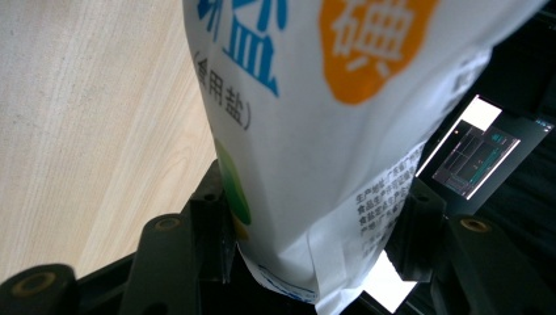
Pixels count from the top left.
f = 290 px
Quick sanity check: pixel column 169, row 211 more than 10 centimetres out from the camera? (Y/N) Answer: Y
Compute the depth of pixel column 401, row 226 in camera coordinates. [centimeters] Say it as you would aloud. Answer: Eight centimetres
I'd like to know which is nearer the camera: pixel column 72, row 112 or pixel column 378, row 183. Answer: Pixel column 378, row 183
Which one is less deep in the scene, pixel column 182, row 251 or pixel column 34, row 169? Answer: Pixel column 182, row 251
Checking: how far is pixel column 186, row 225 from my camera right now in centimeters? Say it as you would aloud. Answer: Seven centimetres
